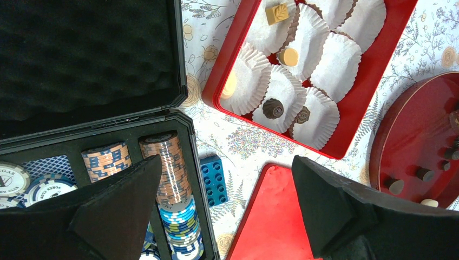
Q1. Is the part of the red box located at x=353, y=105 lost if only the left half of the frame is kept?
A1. yes

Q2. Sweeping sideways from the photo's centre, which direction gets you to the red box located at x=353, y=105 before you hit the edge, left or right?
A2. right

